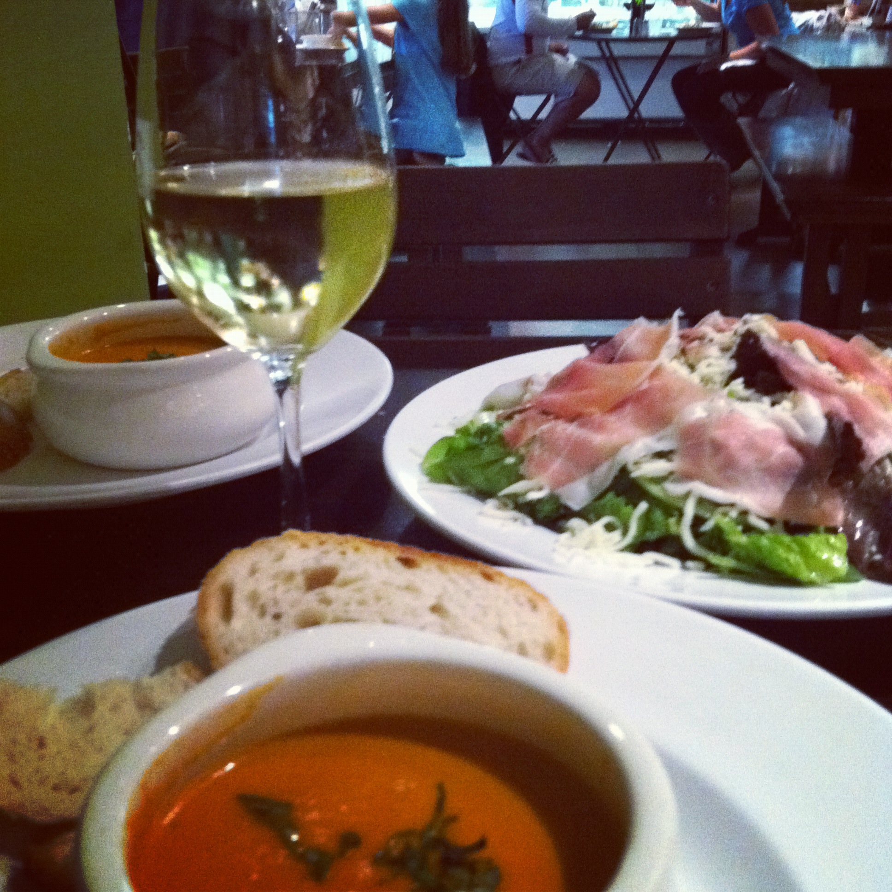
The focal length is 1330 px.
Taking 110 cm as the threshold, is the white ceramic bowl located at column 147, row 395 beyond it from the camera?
no

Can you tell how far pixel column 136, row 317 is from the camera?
64.5 cm

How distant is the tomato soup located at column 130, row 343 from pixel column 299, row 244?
20.1 cm

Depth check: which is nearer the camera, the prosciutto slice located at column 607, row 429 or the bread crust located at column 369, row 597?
the bread crust

